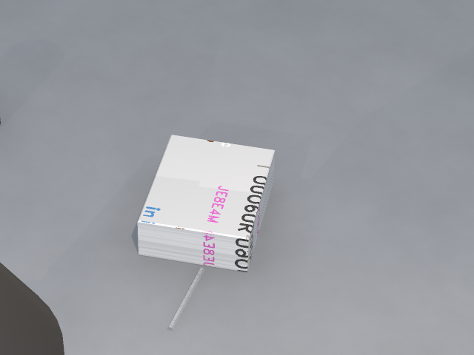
I'd like the distance from the camera to the box at pixel [207, 203]. (in mm) Answer: Close to 866 millimetres.
Can you tell how far the point at [427, 285] is from the camera? (in mm) Answer: The point at [427, 285] sits about 858 millimetres away.
Quick one: the point at [197, 194] or the point at [148, 34], which is farther out from the camera? Answer: The point at [148, 34] is the farther one.
